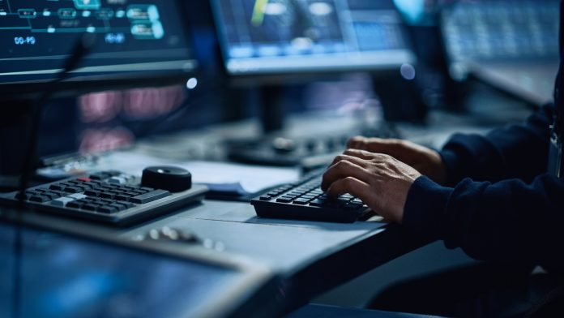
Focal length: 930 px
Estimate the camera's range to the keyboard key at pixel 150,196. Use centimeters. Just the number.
108.9
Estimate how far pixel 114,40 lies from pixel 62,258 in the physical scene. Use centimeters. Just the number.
56.2
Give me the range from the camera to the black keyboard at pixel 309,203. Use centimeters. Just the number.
108.5
